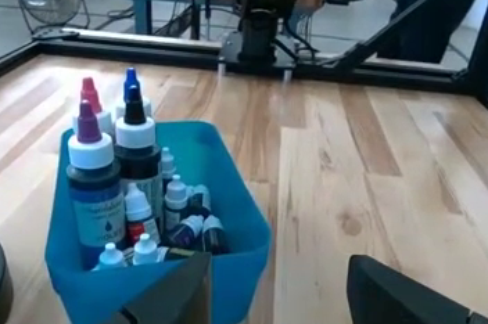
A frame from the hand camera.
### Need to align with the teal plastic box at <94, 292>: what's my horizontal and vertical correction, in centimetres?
9.0 centimetres left, 7.1 centimetres down

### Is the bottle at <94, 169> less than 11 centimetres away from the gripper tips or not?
no

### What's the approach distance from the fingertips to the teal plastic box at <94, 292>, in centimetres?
around 10.8 centimetres

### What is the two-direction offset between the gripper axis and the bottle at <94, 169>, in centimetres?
10.4 centimetres left, 2.1 centimetres down

